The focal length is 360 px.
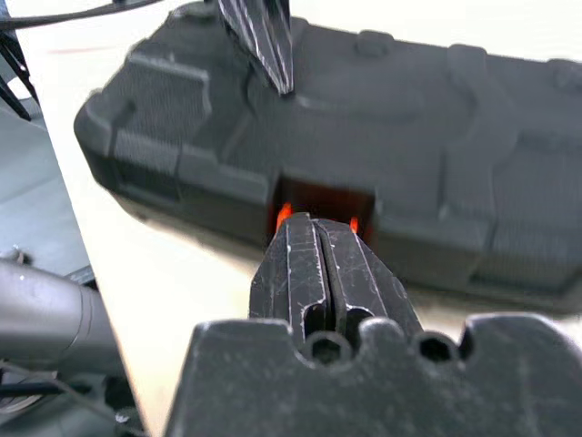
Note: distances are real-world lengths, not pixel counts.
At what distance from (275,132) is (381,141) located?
0.140 feet

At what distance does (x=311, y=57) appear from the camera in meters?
0.184

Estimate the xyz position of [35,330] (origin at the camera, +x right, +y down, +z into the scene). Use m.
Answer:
(-0.231, 0.105, 0.328)

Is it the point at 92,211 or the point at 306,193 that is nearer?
the point at 306,193

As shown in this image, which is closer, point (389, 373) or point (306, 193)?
point (389, 373)

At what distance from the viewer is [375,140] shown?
146 millimetres

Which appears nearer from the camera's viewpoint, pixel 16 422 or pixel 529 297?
pixel 529 297

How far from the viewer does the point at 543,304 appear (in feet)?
0.421

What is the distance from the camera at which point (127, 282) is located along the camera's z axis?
0.560 feet

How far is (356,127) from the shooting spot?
0.495ft

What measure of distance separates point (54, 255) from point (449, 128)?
1.129 m

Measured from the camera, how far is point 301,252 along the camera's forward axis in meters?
0.072

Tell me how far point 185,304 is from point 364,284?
0.386 ft

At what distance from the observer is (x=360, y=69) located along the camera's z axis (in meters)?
0.179

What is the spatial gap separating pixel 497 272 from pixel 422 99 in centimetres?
8.3

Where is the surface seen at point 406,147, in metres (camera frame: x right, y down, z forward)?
(0.047, -0.027, 0.144)

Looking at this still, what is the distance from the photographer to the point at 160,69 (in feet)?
0.557

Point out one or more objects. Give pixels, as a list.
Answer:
- orange latch (284, 214)
